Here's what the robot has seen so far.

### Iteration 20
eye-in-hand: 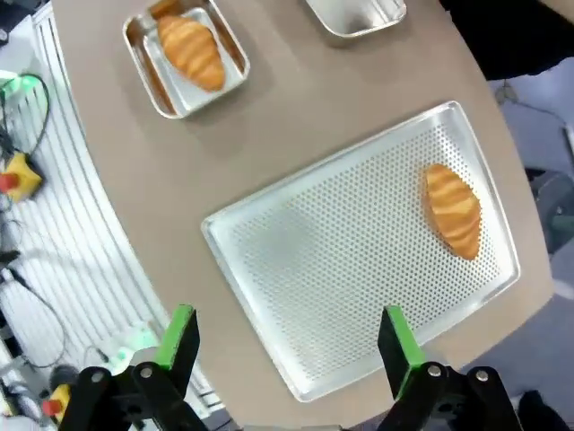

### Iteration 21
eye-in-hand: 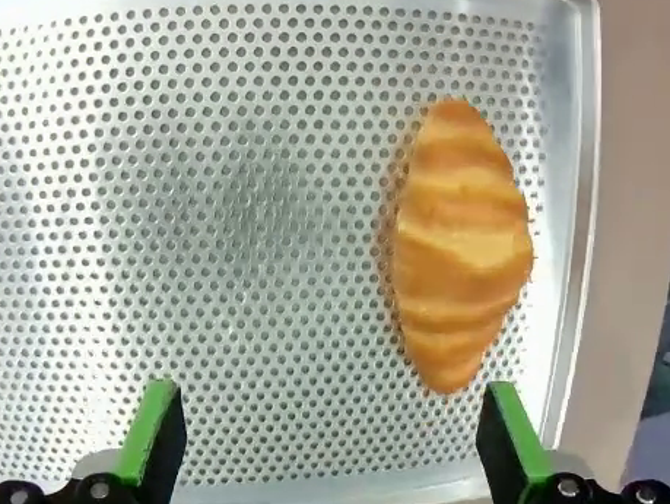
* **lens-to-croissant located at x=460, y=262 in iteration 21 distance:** 224 millimetres
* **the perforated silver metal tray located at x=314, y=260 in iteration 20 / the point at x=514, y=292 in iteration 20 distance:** 353 millimetres

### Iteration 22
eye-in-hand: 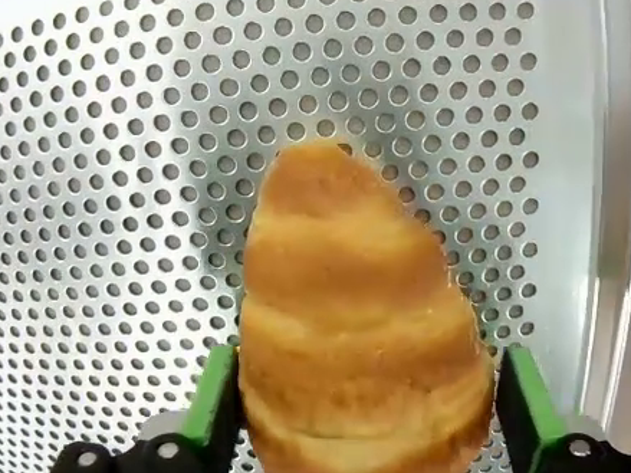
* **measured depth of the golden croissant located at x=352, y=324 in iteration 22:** 108 millimetres
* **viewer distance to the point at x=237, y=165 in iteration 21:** 246 millimetres
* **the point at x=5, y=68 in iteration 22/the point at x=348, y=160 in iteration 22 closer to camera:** the point at x=348, y=160 in iteration 22
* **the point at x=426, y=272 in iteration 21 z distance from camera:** 232 millimetres
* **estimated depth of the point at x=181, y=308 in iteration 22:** 162 millimetres
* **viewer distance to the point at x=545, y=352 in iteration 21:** 300 millimetres
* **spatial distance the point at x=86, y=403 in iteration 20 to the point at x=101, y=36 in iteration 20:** 540 millimetres
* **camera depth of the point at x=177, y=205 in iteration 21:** 249 millimetres
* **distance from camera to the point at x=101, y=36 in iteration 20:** 402 millimetres
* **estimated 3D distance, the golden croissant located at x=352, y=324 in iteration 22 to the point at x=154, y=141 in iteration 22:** 78 millimetres
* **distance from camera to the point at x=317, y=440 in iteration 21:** 288 millimetres
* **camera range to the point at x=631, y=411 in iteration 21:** 330 millimetres
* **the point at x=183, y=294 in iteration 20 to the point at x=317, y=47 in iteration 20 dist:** 397 millimetres
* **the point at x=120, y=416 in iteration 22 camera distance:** 178 millimetres
